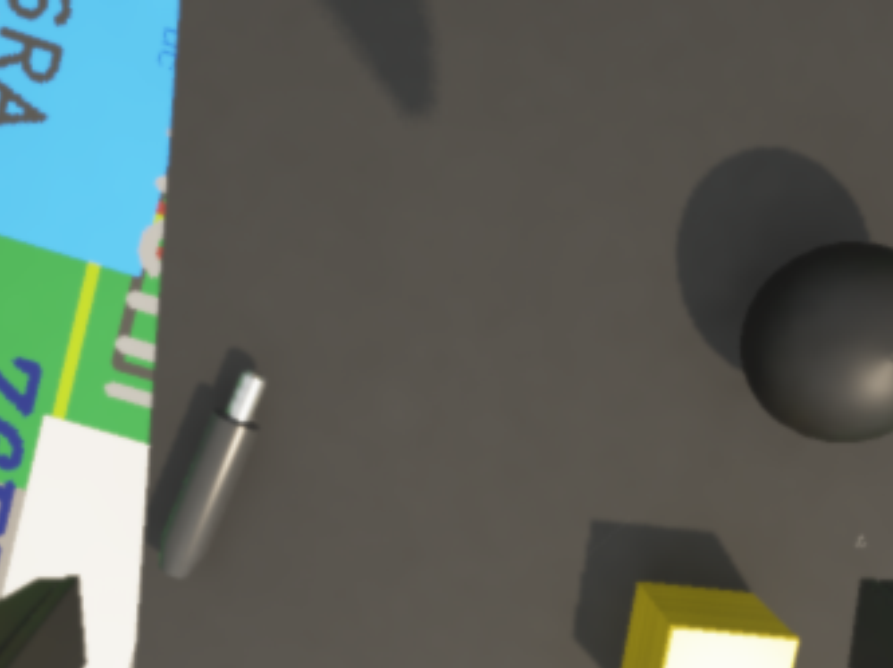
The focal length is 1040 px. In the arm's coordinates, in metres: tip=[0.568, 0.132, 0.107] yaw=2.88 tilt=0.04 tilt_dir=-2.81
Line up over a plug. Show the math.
Plug: at (210, 478)
Going straight down, the gripper lands at: (419, 442)
Error right in the image ≈ -0.045 m
Error up in the image ≈ -0.006 m
Image right, in the arm's axes = (cos(yaw), sin(yaw)) = (cos(2.88), sin(2.88)) = (-0.966, 0.259)
Image up, in the arm's axes = (-sin(yaw), cos(yaw)) = (-0.259, -0.966)
Move = error right × image right + error up × image up = -0.045 × (-0.966, 0.259) + (-0.006) × (-0.259, -0.966) = (0.045, -0.006) m
Goal = tip + move = (0.568, 0.132) + (0.045, -0.006) = (0.613, 0.126) m
Length of the move = √(0.045² + (-0.006)²) = 0.045 m
Lined up already (within 0.02 m)? 0.045 ≥ 0.02, so no
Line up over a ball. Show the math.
Ball: at (848, 342)
Going straight down, the gripper lands at: (419, 442)
Error right in the image ≈ 0.076 m
Error up in the image ≈ 0.026 m
Image right, in the arm's axes = (cos(yaw), sin(yaw)) = (cos(2.88), sin(2.88)) = (-0.966, 0.259)
Image up, in the arm's axes = (-sin(yaw), cos(yaw)) = (-0.259, -0.966)
Move = error right × image right + error up × image up = 0.076 × (-0.966, 0.259) + 0.026 × (-0.259, -0.966) = (-0.080, -0.005) m
Goal = tip + move = (0.568, 0.132) + (-0.080, -0.005) = (0.488, 0.127) m
Length of the move = √((-0.080)² + (-0.005)²) = 0.080 m
Lined up already (within 0.02 m)? 0.080 ≥ 0.02, so no
